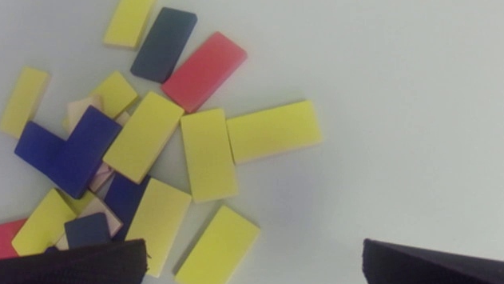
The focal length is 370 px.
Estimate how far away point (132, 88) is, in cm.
18.1
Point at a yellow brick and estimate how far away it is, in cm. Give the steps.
Location: (215, 253)
Endpoints: (197, 241), (236, 267)
Apparent size = √((236 - 197)² + (267 - 241)²) = 47 px
Actual size ≈ 2.1 cm
Depth = focal length · actual size / apparent size = 370 · 2.1 / 47 = 16.5 cm
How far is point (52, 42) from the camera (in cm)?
19.2
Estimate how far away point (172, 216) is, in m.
0.159
